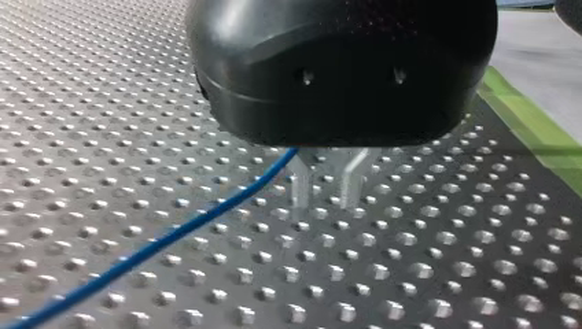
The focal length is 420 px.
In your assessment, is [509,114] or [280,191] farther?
[509,114]

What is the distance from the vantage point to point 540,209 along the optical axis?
230mm

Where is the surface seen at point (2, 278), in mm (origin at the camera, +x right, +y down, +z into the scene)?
(-120, 42, 171)

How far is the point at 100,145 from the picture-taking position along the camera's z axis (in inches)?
10.05

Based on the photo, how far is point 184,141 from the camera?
0.869 ft

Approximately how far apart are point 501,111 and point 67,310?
0.32 metres

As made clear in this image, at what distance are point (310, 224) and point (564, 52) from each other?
1.475ft

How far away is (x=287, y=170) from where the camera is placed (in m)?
0.24

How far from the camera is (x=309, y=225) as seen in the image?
0.679 ft

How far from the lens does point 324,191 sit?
23.0 cm

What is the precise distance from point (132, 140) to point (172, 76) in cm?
10.7

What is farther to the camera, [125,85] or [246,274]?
[125,85]

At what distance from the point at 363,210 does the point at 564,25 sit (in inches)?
22.42

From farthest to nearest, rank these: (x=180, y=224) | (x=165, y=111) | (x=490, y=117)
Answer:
(x=490, y=117) → (x=165, y=111) → (x=180, y=224)

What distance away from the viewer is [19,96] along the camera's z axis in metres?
0.30

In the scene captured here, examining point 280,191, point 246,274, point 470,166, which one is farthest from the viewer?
point 470,166

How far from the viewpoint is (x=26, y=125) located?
0.890 feet

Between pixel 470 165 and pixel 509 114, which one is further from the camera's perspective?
pixel 509 114

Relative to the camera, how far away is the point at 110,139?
26.5 cm

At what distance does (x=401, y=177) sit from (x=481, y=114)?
0.12 metres

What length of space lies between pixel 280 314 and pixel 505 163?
182 mm

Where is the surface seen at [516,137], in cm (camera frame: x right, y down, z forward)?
(15.5, -2.8, 29.3)

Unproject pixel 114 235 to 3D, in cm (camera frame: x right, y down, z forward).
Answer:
(-8.4, 2.7, 19.5)
